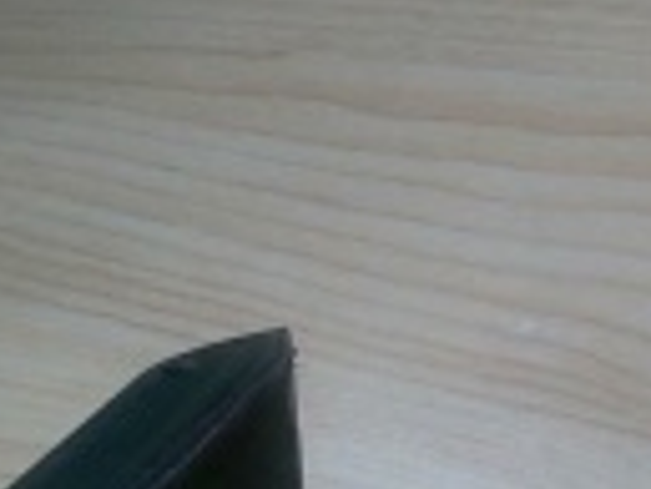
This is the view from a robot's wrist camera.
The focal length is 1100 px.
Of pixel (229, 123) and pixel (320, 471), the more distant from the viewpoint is pixel (229, 123).
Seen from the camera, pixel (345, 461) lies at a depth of 16.6 cm.
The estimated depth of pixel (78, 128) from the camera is 27.1 cm.
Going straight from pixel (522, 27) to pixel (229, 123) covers 6.7 cm.
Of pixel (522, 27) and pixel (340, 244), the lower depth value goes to pixel (340, 244).
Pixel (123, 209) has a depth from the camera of 23.8 cm.
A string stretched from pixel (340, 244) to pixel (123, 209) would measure 5.2 cm.
